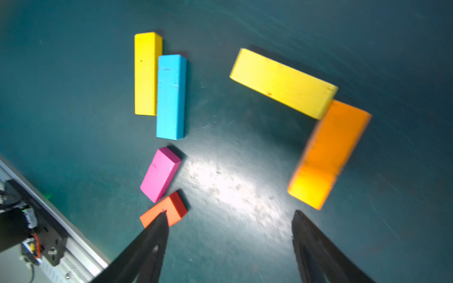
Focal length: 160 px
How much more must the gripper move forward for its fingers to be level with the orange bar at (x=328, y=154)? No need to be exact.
Approx. 0.05 m

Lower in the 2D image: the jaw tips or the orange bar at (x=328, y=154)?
The jaw tips

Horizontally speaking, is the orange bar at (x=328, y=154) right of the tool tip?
Yes

